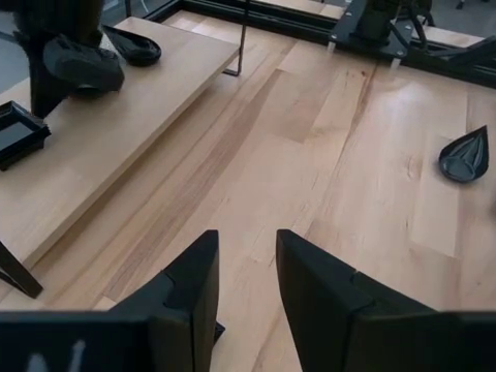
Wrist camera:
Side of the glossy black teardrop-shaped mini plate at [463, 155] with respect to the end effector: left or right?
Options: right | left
right
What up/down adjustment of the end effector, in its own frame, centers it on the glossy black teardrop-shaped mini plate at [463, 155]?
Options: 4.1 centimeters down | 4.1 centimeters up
4.1 centimeters down
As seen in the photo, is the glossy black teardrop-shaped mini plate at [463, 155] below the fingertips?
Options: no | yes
no
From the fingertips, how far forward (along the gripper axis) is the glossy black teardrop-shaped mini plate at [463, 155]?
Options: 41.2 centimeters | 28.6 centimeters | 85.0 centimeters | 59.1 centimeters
28.6 centimeters
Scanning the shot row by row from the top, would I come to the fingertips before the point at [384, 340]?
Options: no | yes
yes
